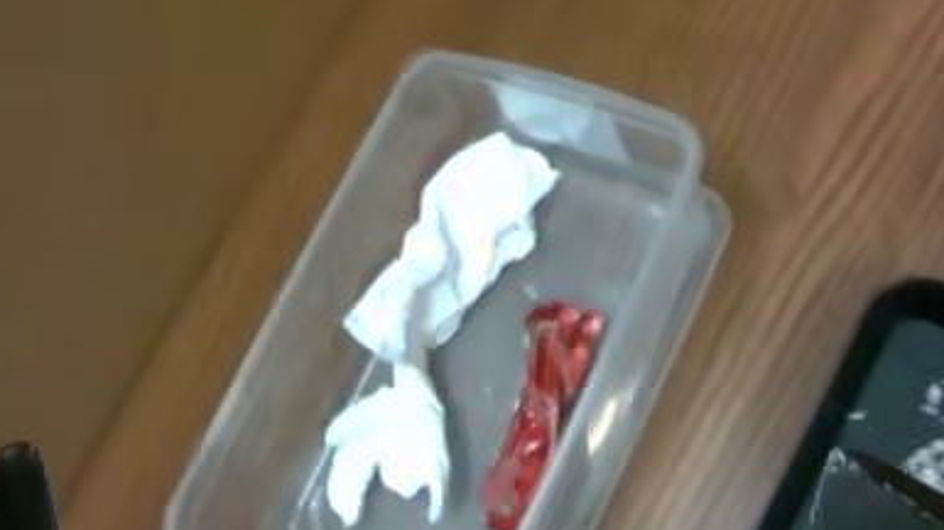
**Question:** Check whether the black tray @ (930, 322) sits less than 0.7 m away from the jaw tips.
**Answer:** Yep.

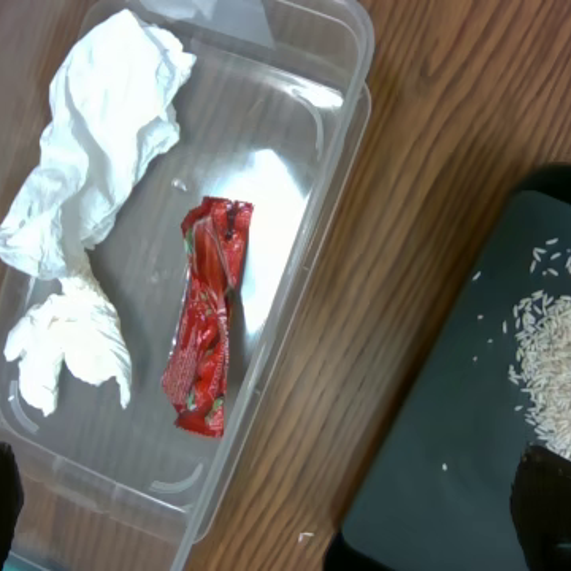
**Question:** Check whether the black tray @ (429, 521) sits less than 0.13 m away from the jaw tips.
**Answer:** Nope.

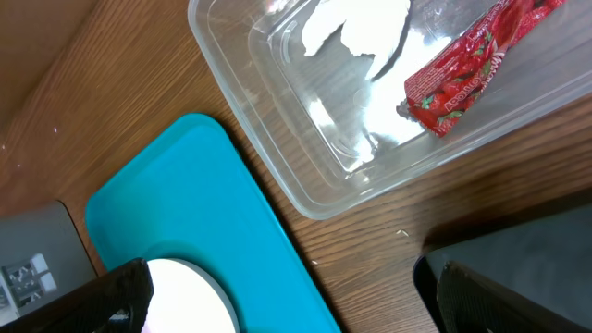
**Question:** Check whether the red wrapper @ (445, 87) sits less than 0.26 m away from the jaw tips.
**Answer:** Yep.

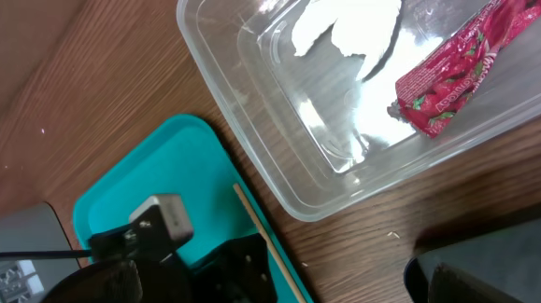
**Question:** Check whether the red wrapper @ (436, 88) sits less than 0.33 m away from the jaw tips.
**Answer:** Yep.

